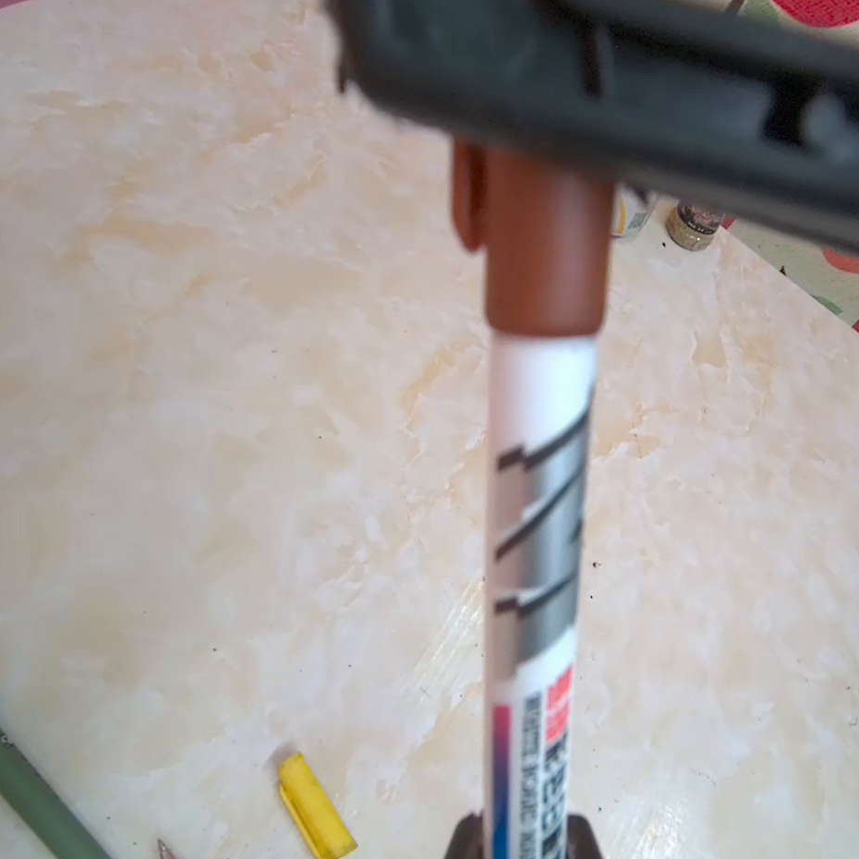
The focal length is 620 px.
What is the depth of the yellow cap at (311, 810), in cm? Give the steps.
True size ≈ 4.1 cm
Opposite edges: (282, 763), (340, 857)
Size in pixels = √((340 − 282)² + (857 − 763)²) = 110 px
Depth = focal length × true size / size in pixels = 620 × 4.1 / 110 = 23.1 cm
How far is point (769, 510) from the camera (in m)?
0.406
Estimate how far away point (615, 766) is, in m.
0.299
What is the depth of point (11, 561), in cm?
25.5
